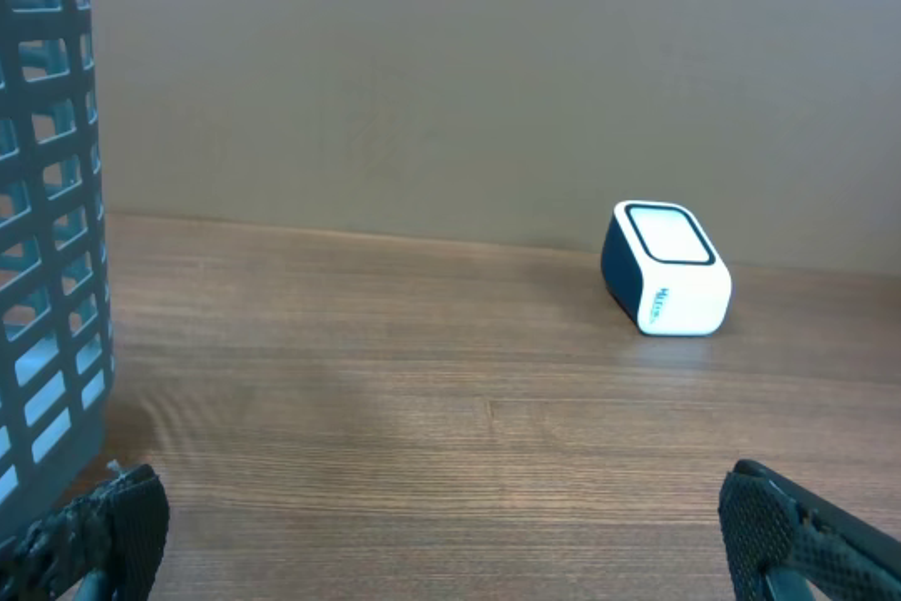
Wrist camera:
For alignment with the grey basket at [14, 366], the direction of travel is left.
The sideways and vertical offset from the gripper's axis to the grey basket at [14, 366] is 17.0 centimeters left and 4.4 centimeters down.
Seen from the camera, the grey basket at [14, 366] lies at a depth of 21.2 centimeters.
